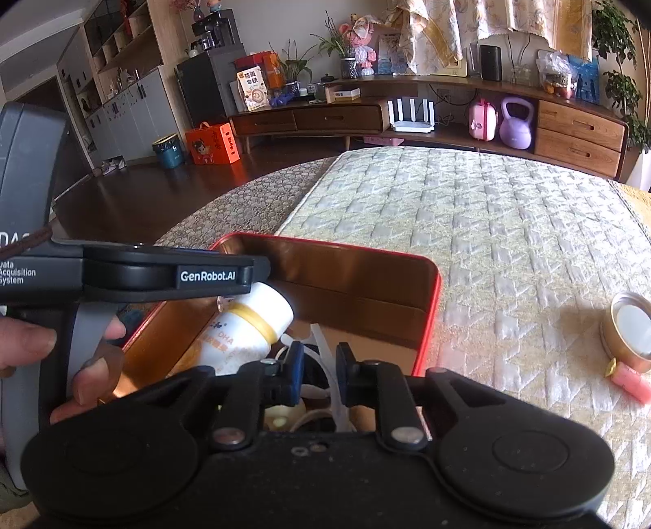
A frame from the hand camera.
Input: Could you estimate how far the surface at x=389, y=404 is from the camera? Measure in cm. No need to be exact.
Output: about 7cm
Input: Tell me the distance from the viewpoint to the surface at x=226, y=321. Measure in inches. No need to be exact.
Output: about 7in
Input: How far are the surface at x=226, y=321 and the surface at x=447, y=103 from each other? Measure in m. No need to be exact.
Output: about 1.84m
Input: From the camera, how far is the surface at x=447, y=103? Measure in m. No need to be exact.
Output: about 1.46m
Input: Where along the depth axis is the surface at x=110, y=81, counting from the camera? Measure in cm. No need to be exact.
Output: about 254cm
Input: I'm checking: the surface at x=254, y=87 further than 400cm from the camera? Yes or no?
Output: no
